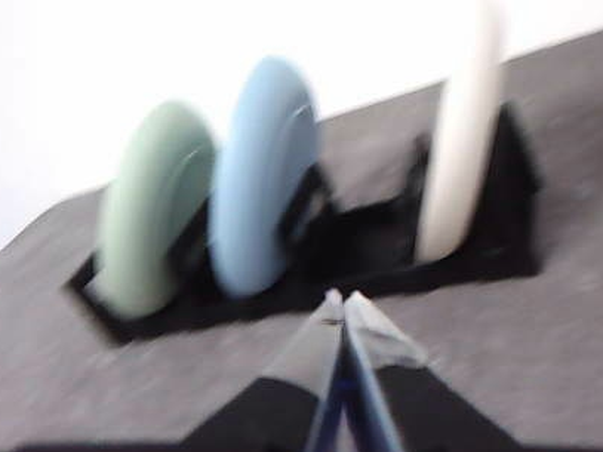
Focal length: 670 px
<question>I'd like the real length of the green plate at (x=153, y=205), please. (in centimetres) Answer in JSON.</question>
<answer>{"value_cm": 19.5}</answer>
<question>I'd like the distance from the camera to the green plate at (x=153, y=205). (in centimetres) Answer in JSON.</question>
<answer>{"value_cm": 52.1}</answer>
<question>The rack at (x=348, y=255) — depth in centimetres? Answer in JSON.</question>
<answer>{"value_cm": 56.6}</answer>
